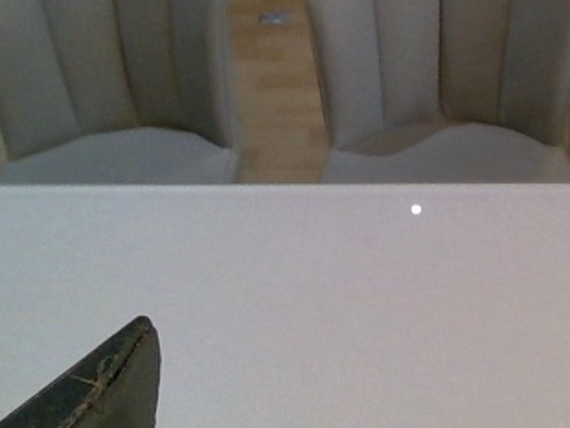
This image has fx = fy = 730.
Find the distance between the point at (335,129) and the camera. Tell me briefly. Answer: 1.36 m from the camera.
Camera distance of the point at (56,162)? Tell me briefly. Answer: Maybe 1.46 m.
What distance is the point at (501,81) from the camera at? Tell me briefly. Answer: Approximately 1.32 m.
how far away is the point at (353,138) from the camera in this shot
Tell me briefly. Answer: Close to 1.39 m.
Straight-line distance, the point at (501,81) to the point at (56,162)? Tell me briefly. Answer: 0.85 m
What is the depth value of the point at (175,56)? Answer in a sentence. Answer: It's about 1.39 m away.
